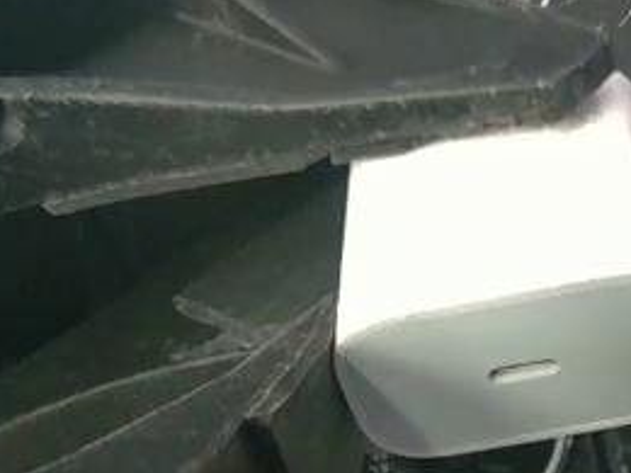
Camera distance of the spot at [515, 406]?
Options: 12.6 cm | 23.5 cm
Answer: 12.6 cm
What is the direct line distance between the spot at [270, 294] and the spot at [515, 406]?
Options: 11.9 cm | 5.4 cm | 26.0 cm
Answer: 5.4 cm
Estimate the distance that separates the spot at [258, 243] and the spot at [569, 10].
Options: 27.9 cm | 45.9 cm
Answer: 45.9 cm
What distance is the spot at [270, 294] from the camera at?
Options: 72.6 cm | 16.9 cm | 8.2 cm | 35.0 cm
Answer: 16.9 cm
Out of the spot at [569, 10] and the spot at [166, 333], which one is the farther away?
Options: the spot at [166, 333] | the spot at [569, 10]
Answer: the spot at [569, 10]
From where this photo was taken, how far away is the spot at [231, 195]?
Options: 28.7 cm | 18.9 cm
Answer: 18.9 cm
What's the camera's distance to the spot at [377, 73]?
Options: 7.0 cm | 14.3 cm
Answer: 14.3 cm
the depth at the spot at [258, 243]?
Options: 10.6 cm | 31.6 cm | 18.4 cm
Answer: 18.4 cm
